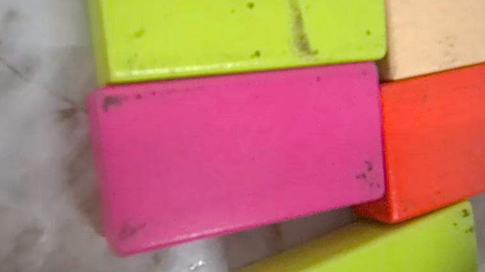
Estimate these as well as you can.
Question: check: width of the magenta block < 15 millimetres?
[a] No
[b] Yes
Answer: a

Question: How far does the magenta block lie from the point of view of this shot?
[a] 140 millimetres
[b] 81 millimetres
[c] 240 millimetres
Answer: b

